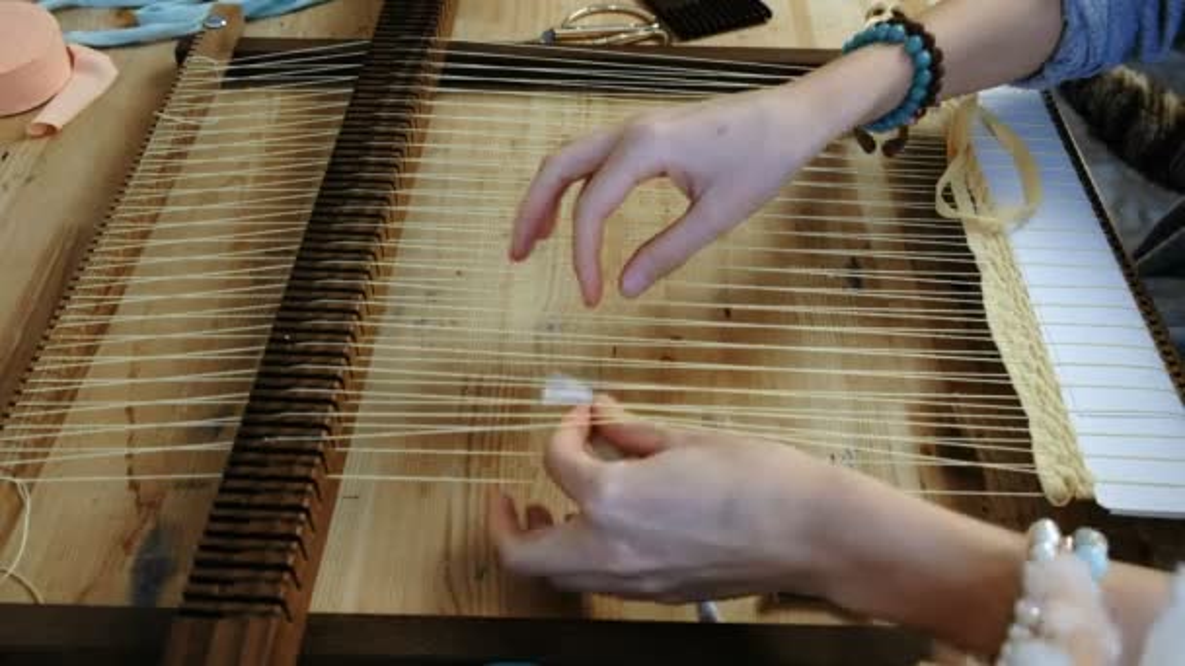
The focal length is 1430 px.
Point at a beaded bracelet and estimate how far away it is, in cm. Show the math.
Position in the image: (918, 82)
Edges: (897, 152), (903, 14)
Size in the image = √((903 - 897)² + (152 - 14)²) = 138 px
True size ≈ 7.0 cm
Distance from the camera = focal length × true size / size in the image = 1430 × 7.0 / 138 = 72.5 cm
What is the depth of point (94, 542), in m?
0.637
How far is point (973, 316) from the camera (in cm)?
71.2
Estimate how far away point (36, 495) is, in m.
0.650
